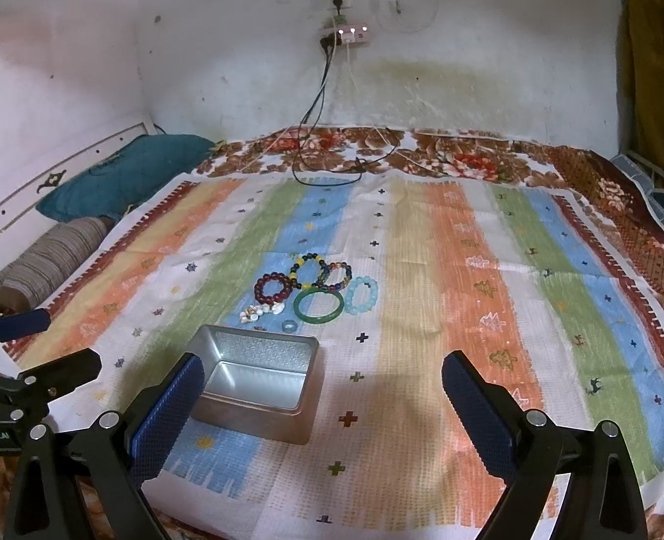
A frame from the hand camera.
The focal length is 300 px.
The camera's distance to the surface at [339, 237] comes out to 57.6 centimeters.
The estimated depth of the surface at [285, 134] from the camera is 107.7 centimeters.
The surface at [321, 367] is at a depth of 31.3 centimeters.
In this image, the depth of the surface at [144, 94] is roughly 106.9 centimeters.
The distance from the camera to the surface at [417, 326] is 38.4 centimeters.
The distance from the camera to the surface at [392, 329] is 38.2 centimeters.
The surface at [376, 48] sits 83.9 centimeters from the camera.
